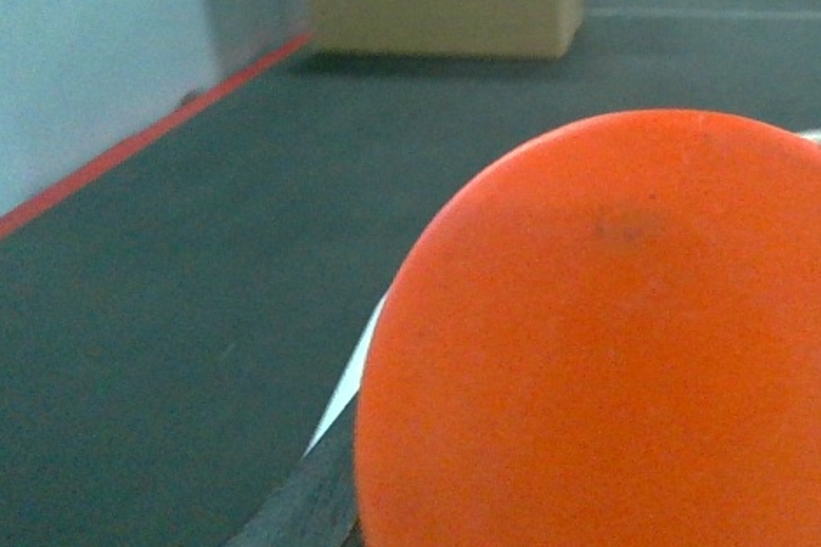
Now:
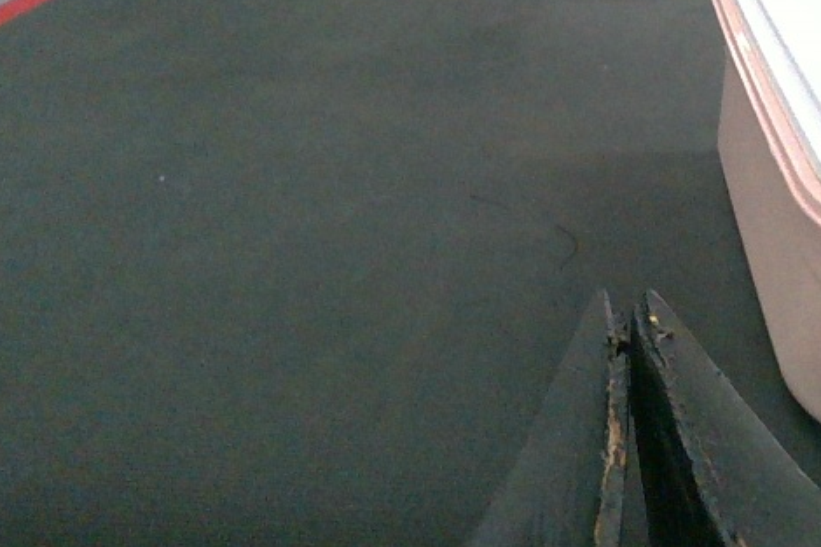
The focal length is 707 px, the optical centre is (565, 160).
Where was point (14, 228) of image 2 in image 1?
[84, 410]
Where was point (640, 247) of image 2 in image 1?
hidden
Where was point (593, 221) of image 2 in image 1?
hidden
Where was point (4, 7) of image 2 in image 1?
[93, 163]
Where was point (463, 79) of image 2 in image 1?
hidden
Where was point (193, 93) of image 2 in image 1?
[258, 255]
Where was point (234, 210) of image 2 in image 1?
[293, 390]
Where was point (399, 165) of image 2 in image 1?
hidden
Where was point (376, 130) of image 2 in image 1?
hidden
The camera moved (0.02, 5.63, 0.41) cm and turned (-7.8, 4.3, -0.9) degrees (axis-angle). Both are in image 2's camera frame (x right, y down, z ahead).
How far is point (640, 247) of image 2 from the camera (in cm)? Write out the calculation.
In image 1: hidden, so can't triangulate
Depth: about 46.4 cm
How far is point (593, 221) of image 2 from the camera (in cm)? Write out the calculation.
In image 1: hidden, so can't triangulate
Depth: about 48.7 cm
